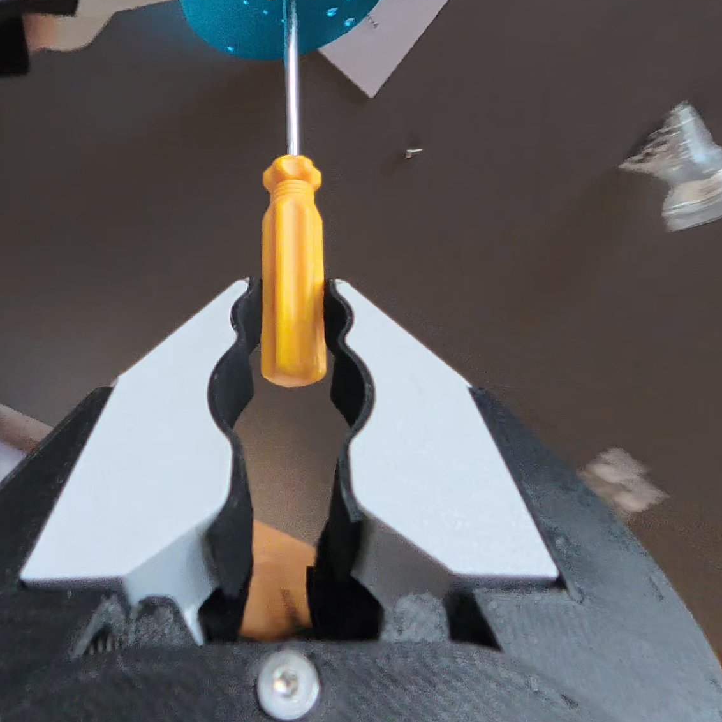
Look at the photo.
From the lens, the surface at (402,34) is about 0.221 meters away.
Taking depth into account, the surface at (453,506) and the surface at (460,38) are 0.228 meters apart.
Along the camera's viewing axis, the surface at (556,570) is 0.070 meters out.
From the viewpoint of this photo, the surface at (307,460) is 0.372 meters away.
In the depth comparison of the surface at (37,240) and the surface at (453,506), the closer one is the surface at (453,506).
